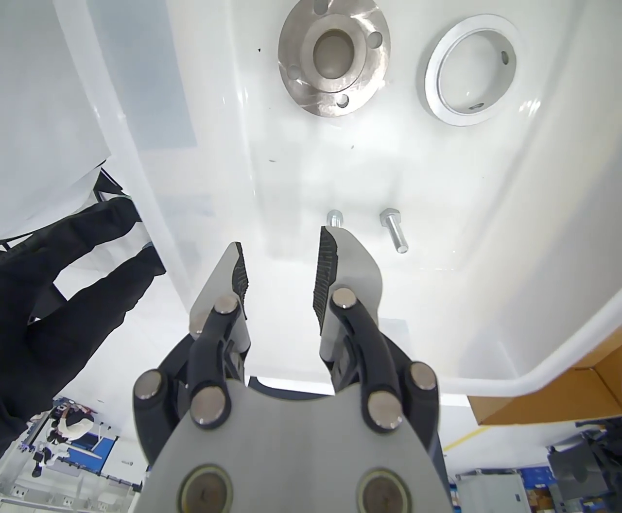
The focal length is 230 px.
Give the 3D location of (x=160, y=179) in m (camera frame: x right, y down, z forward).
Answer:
(-0.050, -0.025, 0.084)

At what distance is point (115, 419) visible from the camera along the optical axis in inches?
143.70

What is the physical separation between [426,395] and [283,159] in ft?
0.48

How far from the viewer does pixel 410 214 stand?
170mm

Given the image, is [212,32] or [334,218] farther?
[334,218]

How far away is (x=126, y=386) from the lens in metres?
2.56

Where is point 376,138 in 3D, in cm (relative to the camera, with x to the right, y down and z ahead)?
(4.8, -6.8, 14.0)

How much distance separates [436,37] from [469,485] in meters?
6.68

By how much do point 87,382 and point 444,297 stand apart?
4114mm

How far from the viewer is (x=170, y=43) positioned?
12.1 centimetres

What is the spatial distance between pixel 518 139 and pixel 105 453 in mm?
6185

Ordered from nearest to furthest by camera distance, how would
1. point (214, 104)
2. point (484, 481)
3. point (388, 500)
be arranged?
point (388, 500), point (214, 104), point (484, 481)

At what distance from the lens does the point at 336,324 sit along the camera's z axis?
82mm

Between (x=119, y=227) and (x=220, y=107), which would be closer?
(x=220, y=107)

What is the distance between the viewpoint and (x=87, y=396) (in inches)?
125.72

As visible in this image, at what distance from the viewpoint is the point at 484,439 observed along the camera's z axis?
267.6 cm

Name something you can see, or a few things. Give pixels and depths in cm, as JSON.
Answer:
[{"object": "bolt", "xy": [395, 228], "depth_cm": 15.6}]

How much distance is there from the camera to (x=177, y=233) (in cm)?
9.4
